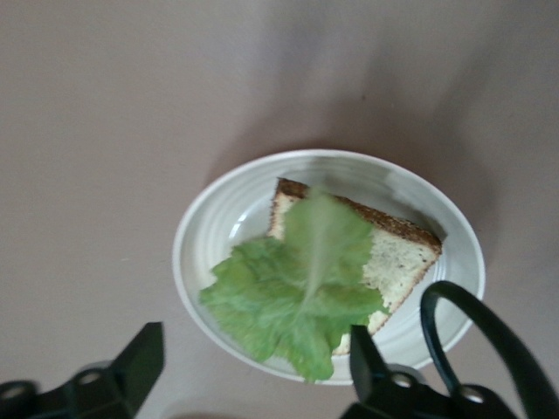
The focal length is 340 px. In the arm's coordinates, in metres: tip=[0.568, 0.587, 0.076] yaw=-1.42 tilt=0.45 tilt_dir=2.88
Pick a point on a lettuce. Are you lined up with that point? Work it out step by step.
Lettuce: pixel (286, 297)
Where the gripper would land: (274, 281)
Gap right in the image ≈ 0.008 m
Gap up in the image ≈ -0.004 m
Image right, in the arm's axes = (cos(yaw), sin(yaw)) = (cos(-1.42), sin(-1.42)) = (0.150, -0.989)
Image up, in the arm's axes = (-sin(yaw), cos(yaw)) = (0.989, 0.150)
Move = gap right × image right + gap up × image up = 0.008 × (0.150, -0.989) + (-0.004) × (0.989, 0.150) = (-0.003, -0.009) m
Target = tip + move = (0.568, 0.587) + (-0.003, -0.009) = (0.565, 0.578) m
Length of the move = √((-0.003)² + (-0.009)²) = 0.009 m
Lined up (within 0.02 m)? 0.009 < 0.02, so yes
